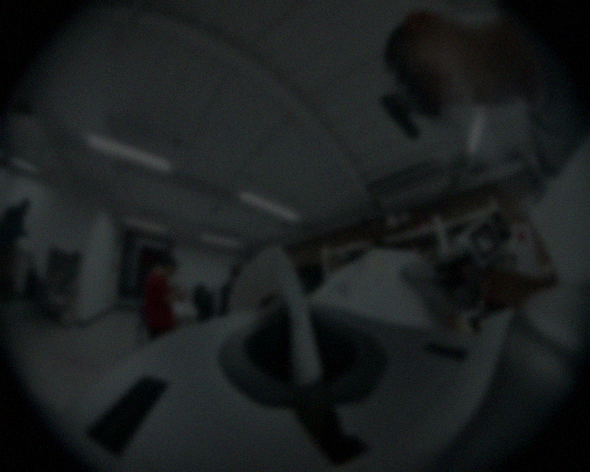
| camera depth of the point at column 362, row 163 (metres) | 1.87 |
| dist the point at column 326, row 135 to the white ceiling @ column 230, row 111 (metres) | 1.05 |
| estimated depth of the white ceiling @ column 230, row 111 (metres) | 1.09 |
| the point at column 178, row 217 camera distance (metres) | 3.06 |
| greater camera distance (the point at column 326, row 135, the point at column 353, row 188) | point at column 353, row 188 |
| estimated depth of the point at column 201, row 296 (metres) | 2.41 |
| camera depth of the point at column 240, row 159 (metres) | 1.75 |
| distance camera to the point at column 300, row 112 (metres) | 1.03 |
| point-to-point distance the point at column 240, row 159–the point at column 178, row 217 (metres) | 2.77 |
